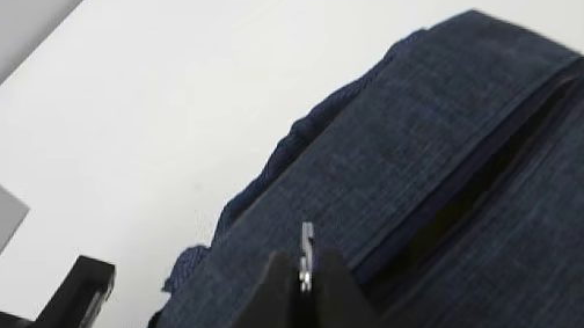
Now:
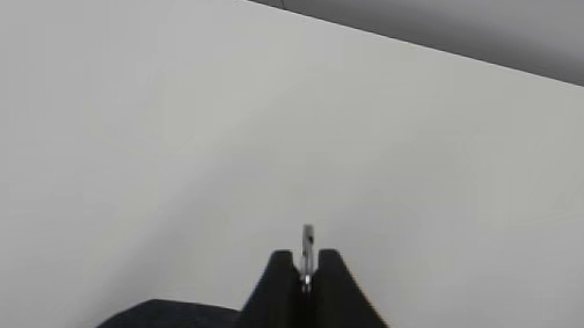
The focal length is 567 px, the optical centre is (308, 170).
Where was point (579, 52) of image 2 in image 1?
out of view
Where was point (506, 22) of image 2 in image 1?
out of view
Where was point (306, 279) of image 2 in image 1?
on the gripper
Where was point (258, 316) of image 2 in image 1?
on the gripper
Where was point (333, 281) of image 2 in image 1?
on the gripper
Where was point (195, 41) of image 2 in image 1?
out of view
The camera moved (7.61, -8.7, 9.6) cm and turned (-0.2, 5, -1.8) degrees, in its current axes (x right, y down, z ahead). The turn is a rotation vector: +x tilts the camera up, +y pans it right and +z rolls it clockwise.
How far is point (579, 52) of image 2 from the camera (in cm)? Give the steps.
In image 1: out of view, so can't triangulate
Estimated depth: about 37.9 cm
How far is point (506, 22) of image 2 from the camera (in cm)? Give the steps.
In image 1: out of view, so can't triangulate
Estimated depth: about 39.7 cm
